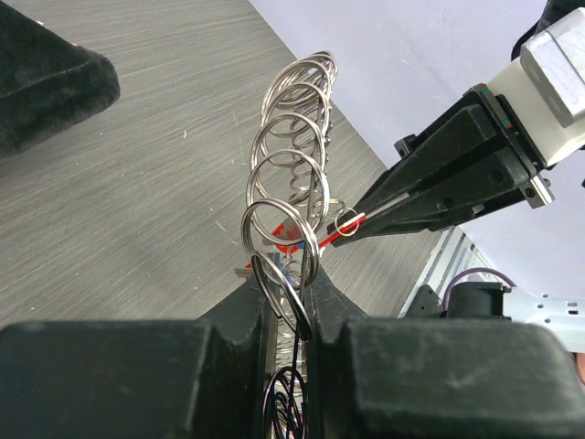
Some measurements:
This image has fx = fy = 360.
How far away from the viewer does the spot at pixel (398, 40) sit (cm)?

About 61.6 centimeters from the camera.

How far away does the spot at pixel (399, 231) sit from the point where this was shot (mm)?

Somewhere near 274 millimeters.

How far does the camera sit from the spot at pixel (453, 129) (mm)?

Somewhere near 205 millimeters.

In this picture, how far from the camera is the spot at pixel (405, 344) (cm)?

3.3 centimeters from the camera.

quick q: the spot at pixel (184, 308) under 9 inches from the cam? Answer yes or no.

no

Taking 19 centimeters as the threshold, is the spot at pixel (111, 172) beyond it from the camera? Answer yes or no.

yes

